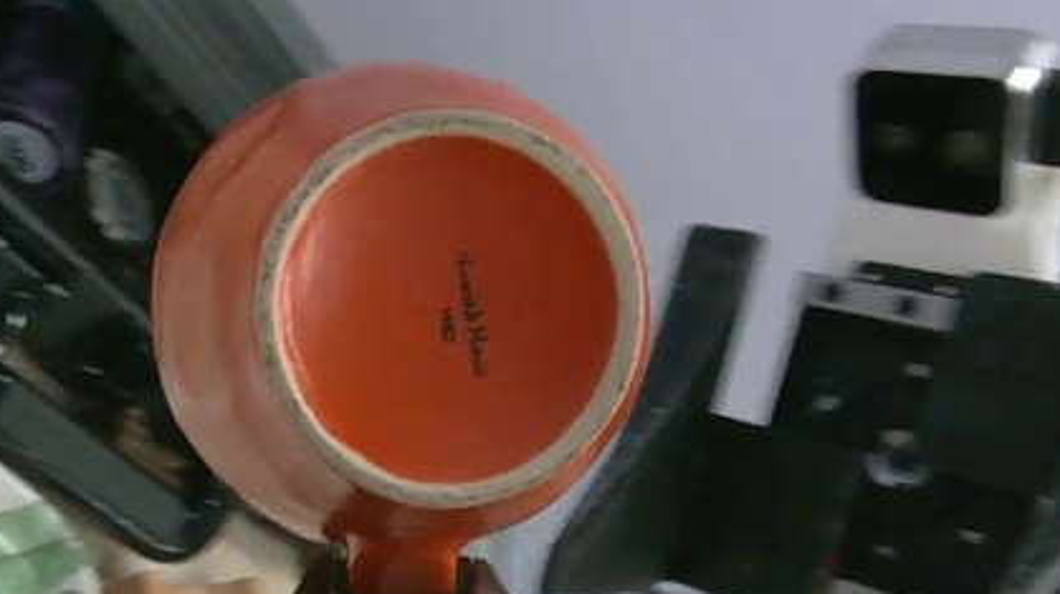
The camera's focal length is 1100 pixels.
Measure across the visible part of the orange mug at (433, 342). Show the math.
True size ~ 5.3 cm
Opposite edges: (226, 482), (627, 213)
Size in the image = sqrt((627 - 226)**2 + (482 - 213)**2) = 483 px
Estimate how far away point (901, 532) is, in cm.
27.9
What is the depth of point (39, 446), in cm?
37.5
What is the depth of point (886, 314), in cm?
29.2
